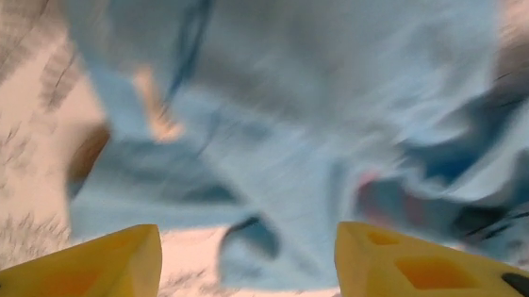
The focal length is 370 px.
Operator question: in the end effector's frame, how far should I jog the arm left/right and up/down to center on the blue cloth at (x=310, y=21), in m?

right by 0.021; up by 0.043

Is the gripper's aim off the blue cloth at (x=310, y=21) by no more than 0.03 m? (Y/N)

N

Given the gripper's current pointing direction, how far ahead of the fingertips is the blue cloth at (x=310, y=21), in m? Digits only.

0.052

